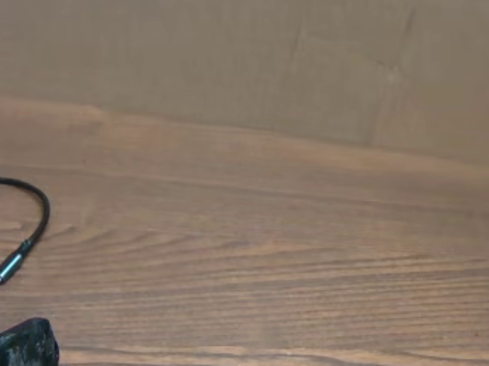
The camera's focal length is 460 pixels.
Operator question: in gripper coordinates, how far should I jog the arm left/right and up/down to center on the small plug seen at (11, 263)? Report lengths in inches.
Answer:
left: 7.4 in, then down: 4.5 in
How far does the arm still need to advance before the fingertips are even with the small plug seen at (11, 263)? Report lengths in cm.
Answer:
18.6 cm
